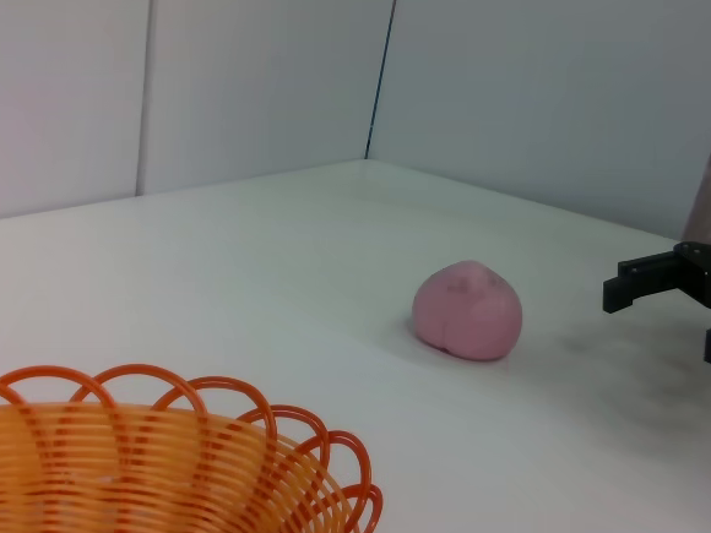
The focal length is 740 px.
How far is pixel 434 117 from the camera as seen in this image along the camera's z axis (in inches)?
34.74

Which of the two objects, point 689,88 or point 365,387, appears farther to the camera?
point 689,88

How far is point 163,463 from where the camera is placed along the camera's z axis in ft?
0.848

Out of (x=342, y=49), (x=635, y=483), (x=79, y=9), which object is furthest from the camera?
(x=342, y=49)

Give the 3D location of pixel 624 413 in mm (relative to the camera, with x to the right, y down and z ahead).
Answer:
(141, 77, 399)

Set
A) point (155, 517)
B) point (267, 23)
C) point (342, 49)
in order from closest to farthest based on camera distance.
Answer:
point (155, 517) < point (267, 23) < point (342, 49)

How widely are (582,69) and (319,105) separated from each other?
0.287 m

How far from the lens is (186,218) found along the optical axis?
57.8 cm

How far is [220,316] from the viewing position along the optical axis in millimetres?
423

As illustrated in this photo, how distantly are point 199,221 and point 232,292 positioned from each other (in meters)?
0.139

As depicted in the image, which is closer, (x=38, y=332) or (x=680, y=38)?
(x=38, y=332)

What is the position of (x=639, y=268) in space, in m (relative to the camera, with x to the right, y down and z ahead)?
(0.164, 0.001, 0.439)

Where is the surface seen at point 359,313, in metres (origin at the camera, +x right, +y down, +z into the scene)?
(0.003, 0.029, 0.462)

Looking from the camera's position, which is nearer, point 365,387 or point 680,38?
point 365,387

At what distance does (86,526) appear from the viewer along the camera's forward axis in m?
0.244

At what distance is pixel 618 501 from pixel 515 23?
24.66 inches

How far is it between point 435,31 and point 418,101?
0.262 ft

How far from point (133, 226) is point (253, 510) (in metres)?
0.334

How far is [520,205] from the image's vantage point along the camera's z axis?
0.833 m

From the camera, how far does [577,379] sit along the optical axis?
429 mm

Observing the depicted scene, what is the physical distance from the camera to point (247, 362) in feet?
1.242

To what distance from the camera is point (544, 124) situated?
84.2 centimetres

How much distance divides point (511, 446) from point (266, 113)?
464 mm
